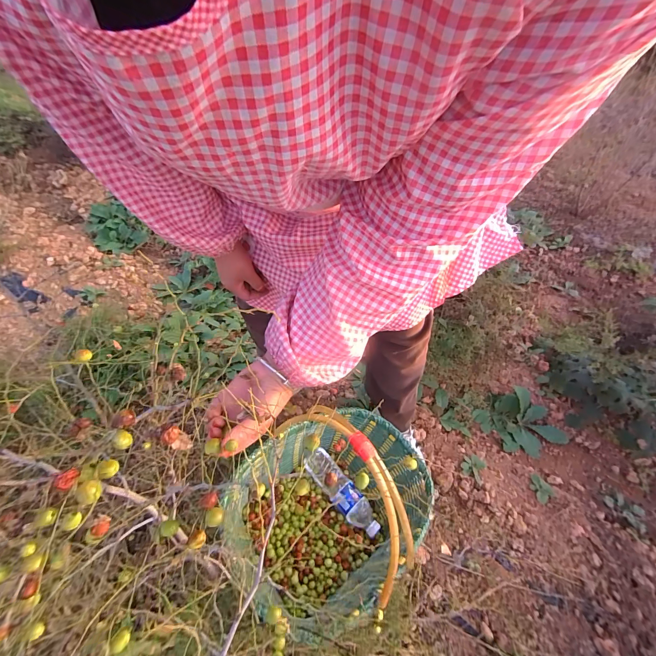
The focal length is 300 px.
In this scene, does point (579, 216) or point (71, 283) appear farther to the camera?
point (579, 216)

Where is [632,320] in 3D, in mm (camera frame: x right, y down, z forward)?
(1269, -30, 1270)

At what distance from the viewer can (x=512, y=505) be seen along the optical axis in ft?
2.691

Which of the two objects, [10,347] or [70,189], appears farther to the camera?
[70,189]

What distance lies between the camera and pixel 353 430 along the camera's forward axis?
1.593ft

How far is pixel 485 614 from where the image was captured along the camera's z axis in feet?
2.214

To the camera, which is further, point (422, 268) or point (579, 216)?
point (579, 216)

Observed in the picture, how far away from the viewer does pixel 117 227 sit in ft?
4.995

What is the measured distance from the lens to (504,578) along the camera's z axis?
71.7 cm

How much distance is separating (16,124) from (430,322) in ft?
9.068

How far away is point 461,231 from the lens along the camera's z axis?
249mm

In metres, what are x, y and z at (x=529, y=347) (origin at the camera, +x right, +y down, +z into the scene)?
(0.770, 0.076, 1.168)

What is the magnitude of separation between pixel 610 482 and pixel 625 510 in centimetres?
8.0

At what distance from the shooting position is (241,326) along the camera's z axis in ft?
3.842

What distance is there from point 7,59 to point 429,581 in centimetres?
105.3

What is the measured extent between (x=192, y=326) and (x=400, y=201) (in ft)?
3.398

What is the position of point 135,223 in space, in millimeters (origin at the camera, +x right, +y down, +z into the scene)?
(-964, -523, 1531)

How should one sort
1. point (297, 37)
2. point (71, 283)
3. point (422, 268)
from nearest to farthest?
point (297, 37) → point (422, 268) → point (71, 283)

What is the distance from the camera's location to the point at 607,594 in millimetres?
708

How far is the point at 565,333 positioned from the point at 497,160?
1302mm

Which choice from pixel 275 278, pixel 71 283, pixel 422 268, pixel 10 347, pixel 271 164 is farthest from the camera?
pixel 71 283

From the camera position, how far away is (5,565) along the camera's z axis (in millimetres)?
741

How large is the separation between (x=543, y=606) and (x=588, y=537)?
0.235 metres
